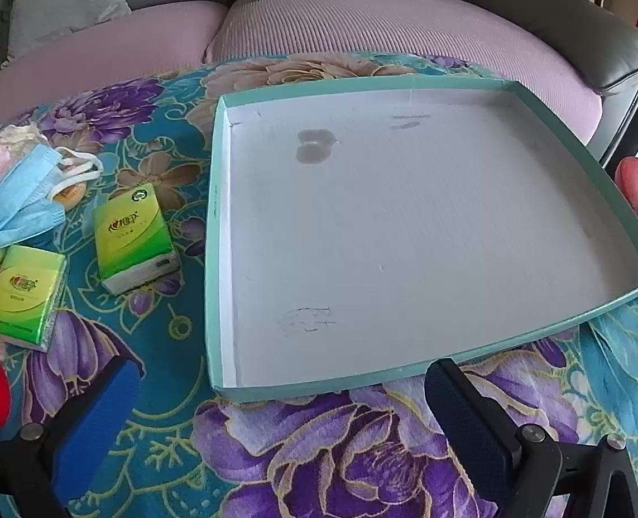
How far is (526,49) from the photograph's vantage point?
1.572 ft

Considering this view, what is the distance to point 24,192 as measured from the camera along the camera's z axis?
0.532 ft

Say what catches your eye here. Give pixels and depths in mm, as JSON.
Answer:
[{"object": "teal-rimmed white tray", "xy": [413, 221], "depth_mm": 206}]

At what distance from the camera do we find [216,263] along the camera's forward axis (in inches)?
6.64

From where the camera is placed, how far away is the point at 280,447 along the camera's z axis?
140 millimetres

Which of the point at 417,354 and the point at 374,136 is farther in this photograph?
the point at 374,136

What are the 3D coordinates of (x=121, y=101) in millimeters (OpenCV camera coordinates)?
(-215, -178, 308)

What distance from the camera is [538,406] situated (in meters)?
0.146

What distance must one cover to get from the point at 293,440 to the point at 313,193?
0.148 meters

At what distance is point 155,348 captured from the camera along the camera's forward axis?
0.164 meters

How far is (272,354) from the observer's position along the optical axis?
6.42 inches

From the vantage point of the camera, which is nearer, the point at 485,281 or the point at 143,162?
the point at 485,281

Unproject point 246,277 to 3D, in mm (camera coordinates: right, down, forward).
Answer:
(-40, 10, 187)

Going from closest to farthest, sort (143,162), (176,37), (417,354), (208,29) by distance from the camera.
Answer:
(417,354)
(143,162)
(176,37)
(208,29)

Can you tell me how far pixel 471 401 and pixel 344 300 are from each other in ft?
0.329

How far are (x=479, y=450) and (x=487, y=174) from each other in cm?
20.8

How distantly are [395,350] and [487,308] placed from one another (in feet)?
0.193

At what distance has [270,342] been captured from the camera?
0.167 meters
